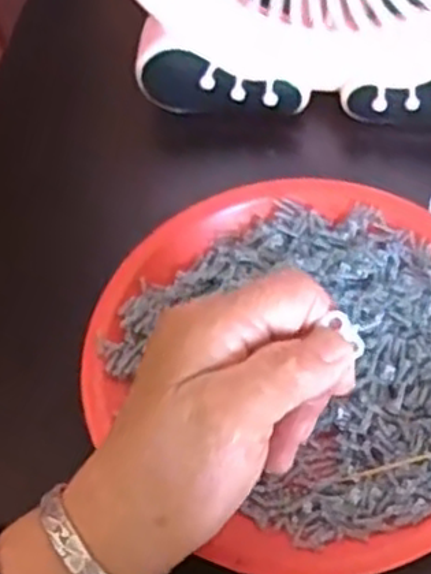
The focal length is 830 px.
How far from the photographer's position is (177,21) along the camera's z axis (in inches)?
17.75

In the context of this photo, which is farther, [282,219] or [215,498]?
[282,219]

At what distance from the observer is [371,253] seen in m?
0.408

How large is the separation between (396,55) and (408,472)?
0.719 ft

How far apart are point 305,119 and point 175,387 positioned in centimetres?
26.1

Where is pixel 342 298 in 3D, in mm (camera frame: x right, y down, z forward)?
(61, 6, 398)

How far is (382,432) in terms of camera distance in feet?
1.202

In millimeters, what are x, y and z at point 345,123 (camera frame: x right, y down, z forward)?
(74, -91, 481)

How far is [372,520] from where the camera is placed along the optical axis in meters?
0.339

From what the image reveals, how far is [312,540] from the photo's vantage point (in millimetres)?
336

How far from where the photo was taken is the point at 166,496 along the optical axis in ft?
0.843

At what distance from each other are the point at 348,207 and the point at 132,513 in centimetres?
21.5

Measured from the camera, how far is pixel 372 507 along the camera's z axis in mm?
343

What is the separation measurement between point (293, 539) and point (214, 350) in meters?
0.112

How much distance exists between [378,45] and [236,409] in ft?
0.842

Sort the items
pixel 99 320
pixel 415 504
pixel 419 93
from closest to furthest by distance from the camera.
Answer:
pixel 415 504 → pixel 99 320 → pixel 419 93

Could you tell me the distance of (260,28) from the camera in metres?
0.444

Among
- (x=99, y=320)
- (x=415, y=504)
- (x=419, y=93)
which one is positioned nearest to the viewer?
(x=415, y=504)

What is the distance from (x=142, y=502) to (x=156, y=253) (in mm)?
175

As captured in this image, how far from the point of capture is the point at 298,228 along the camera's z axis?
41.8 cm

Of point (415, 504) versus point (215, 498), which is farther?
point (415, 504)

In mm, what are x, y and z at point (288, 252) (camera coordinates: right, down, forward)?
(36, -17, 413)
